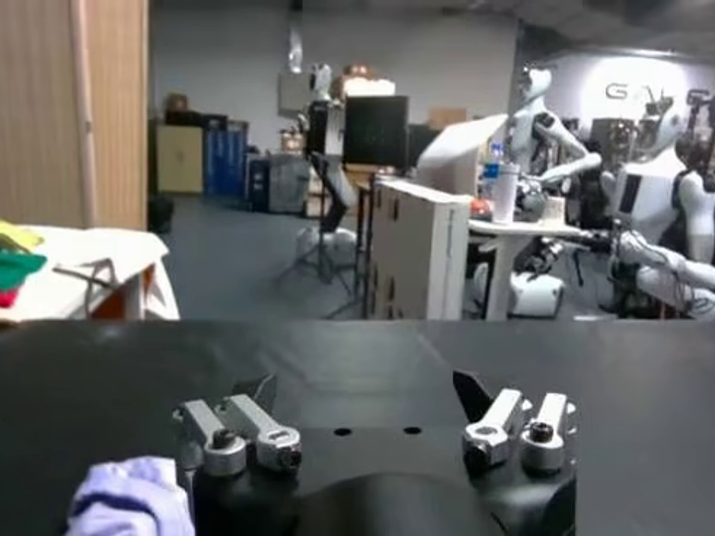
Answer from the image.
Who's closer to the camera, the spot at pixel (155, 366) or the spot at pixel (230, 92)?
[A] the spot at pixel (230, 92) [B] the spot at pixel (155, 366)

B

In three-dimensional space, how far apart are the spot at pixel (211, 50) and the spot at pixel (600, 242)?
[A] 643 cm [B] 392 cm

A

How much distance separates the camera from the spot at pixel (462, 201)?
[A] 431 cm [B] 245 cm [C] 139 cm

C

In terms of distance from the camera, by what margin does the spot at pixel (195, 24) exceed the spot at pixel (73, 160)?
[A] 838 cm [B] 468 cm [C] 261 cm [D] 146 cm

B

